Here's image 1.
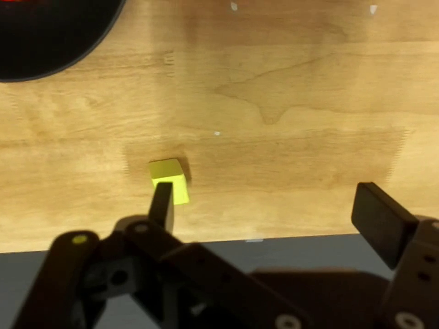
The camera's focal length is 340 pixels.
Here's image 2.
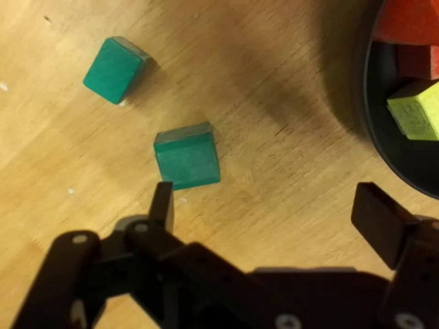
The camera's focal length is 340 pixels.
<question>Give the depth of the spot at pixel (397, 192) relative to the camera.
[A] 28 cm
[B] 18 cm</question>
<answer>[A]</answer>
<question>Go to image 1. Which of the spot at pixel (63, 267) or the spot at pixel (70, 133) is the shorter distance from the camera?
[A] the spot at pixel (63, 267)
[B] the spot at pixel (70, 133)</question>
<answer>[A]</answer>
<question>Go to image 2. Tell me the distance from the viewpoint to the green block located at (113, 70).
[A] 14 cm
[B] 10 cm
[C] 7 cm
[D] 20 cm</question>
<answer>[D]</answer>
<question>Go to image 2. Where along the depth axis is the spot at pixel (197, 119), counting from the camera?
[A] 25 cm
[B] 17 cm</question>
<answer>[A]</answer>
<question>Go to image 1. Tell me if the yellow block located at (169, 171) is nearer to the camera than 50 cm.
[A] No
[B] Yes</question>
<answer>[B]</answer>
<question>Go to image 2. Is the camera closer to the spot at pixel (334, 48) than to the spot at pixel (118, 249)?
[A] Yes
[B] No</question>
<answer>[B]</answer>
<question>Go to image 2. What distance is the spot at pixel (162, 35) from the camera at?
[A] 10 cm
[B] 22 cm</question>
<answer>[B]</answer>
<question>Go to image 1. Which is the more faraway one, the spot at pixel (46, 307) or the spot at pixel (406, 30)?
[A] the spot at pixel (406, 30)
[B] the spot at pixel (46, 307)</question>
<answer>[A]</answer>
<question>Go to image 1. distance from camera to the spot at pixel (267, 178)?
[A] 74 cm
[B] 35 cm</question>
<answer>[B]</answer>
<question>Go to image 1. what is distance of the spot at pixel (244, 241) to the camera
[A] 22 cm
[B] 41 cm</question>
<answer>[B]</answer>
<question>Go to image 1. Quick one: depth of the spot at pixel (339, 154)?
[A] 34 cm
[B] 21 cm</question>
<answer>[A]</answer>
